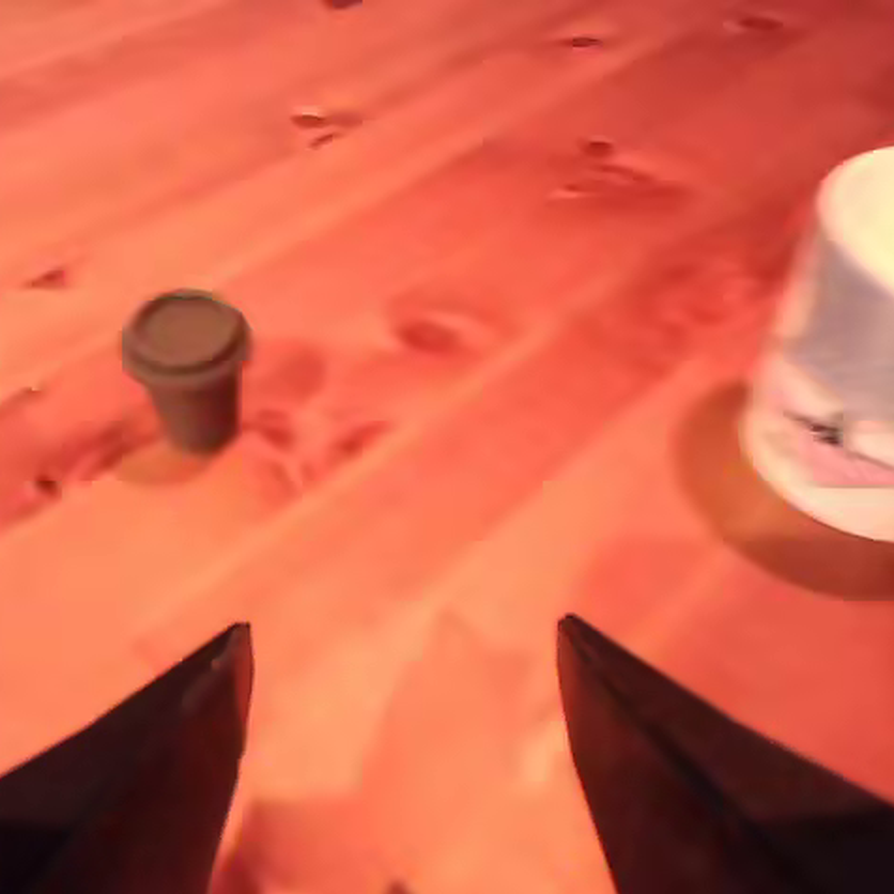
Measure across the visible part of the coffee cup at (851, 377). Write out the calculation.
True size: about 10.3 cm
Endpoints: (851, 158), (851, 534)
Size in the image = 534 - 158 = 376 px
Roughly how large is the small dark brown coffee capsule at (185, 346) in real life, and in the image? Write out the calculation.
True size: about 4.8 cm
Endpoints: (170, 448), (194, 290)
Size in the image = sqrt((194 - 170)^2 + (448 - 290)^2) = 160 px
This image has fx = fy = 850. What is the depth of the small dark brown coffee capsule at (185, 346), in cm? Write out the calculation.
Depth = focal length * true size / size in the image = 850 * 4.8 / 160 = 25.5 cm
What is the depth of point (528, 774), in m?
0.198
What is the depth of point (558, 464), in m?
0.259
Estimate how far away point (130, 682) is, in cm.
20.9
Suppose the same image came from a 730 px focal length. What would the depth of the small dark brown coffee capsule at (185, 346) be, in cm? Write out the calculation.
Depth = focal length * true size / size in the image = 730 * 4.8 / 160 = 21.9 cm
